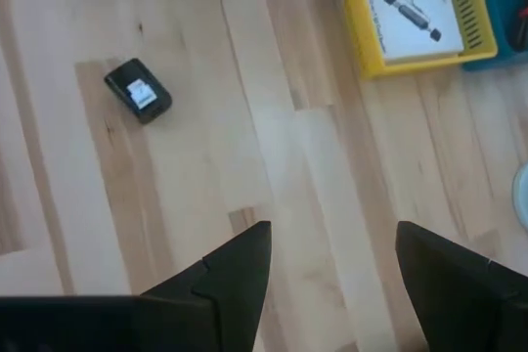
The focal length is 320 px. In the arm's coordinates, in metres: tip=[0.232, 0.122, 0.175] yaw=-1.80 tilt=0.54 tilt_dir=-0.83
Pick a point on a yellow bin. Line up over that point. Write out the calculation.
Yellow bin: pixel (474, 40)
Where the gripper would land: (249, 213)
Offset right in the picture ≈ 0.240 m
Offset up in the picture ≈ 0.191 m
Picture right, in the arm's axes = (cos(yaw), sin(yaw)) = (cos(-1.80), sin(-1.80)) = (-0.227, -0.974)
Picture up, in the arm's axes = (-sin(yaw), cos(yaw)) = (0.974, -0.227)
Move = offset right * picture right + offset up * picture up = 0.240 * (-0.227, -0.974) + 0.191 * (0.974, -0.227) = (0.132, -0.277) m
Goal = tip + move = (0.232, 0.122) + (0.132, -0.277) = (0.364, -0.155) m
Distance to move = sqrt(0.132^2 + (-0.277)^2) = 0.307 m
Already lined up (within 0.02 m)? 0.307 >= 0.02, so no
